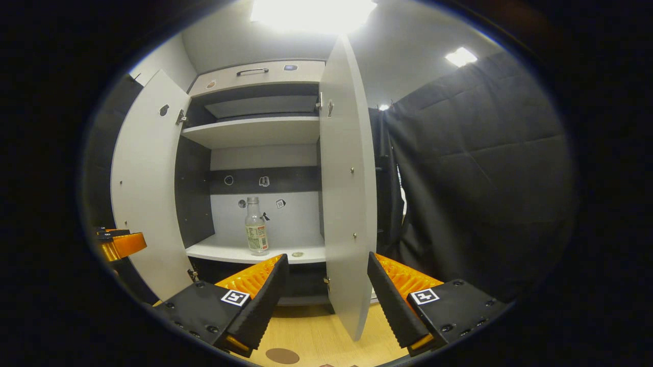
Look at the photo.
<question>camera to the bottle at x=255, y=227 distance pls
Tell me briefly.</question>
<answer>The camera sees the bottle at x=255, y=227 at a depth of 15.8 in.</answer>
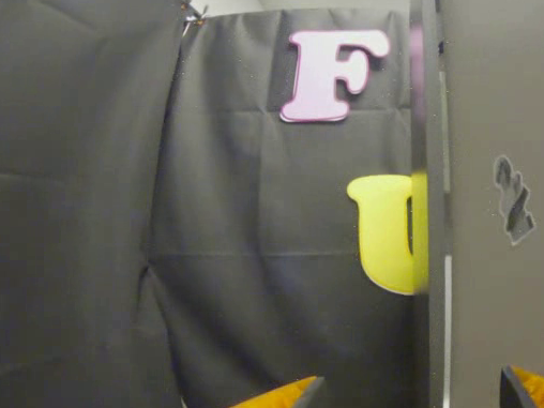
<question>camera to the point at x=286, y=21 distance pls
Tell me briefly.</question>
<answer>The camera sees the point at x=286, y=21 at a depth of 37.7 in.</answer>
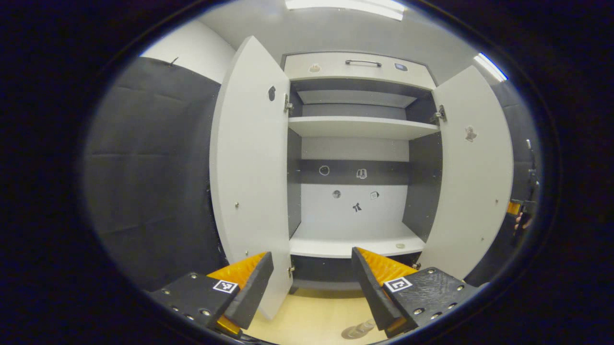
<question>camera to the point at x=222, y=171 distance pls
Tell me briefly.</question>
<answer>The camera sees the point at x=222, y=171 at a depth of 7.1 in.</answer>
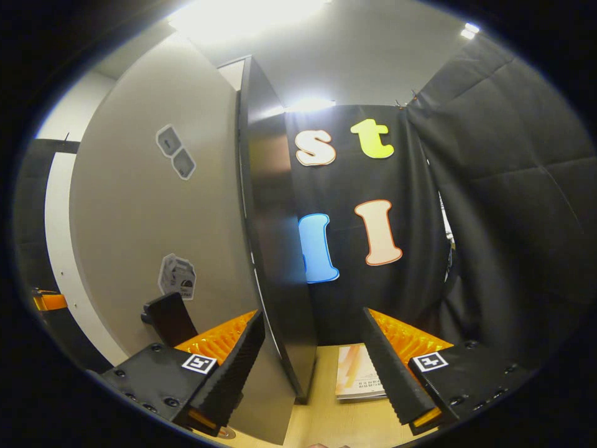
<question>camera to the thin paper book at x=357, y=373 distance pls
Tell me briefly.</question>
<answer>The camera sees the thin paper book at x=357, y=373 at a depth of 16.5 in.</answer>
